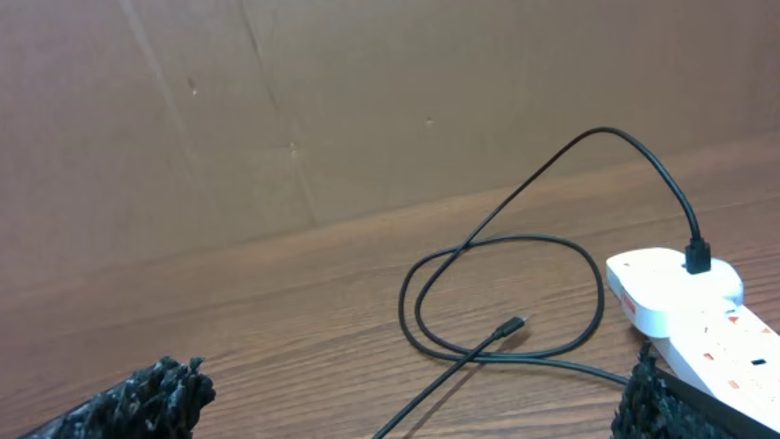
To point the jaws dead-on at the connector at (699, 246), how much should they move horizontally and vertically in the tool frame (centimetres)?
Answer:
You'd move 18.2 cm right and 6.0 cm down.
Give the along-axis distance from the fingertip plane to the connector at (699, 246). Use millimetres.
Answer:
I'd say 179 mm.
